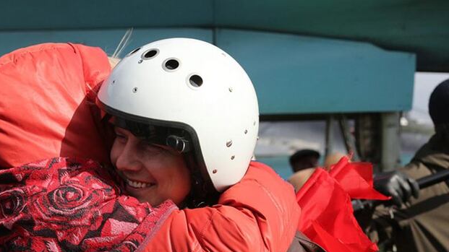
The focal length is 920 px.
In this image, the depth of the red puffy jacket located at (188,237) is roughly 138.7 centimeters.
